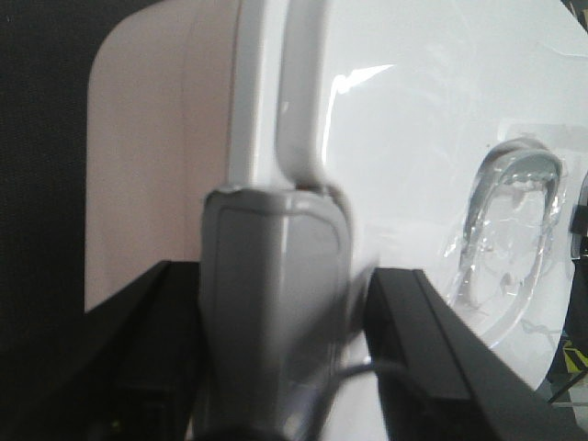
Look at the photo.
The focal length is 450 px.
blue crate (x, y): Not found
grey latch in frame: Yes
